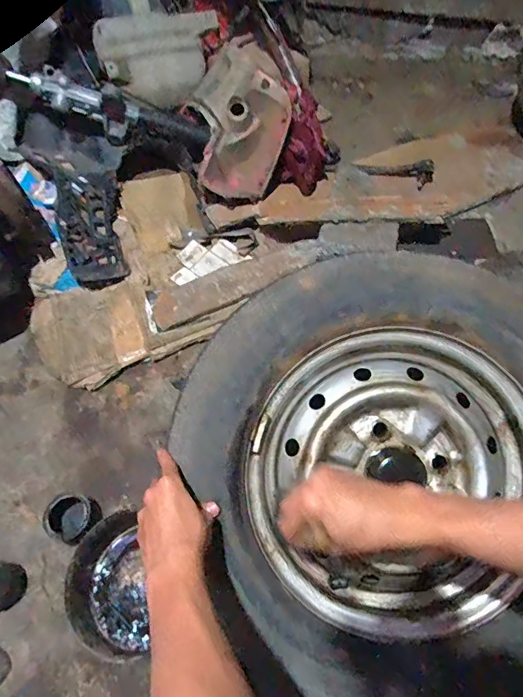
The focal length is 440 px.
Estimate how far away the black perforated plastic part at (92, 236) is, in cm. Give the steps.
Opposite edges: (80, 174), (97, 288)
Actual span ≈ 26.7 cm
Span in pixels = √((97 − 80)² + (288 − 174)²) = 115 px
Distance from the camera = focal length × actual span / span in pixels = 440 × 26.7 / 115 = 102.2 cm
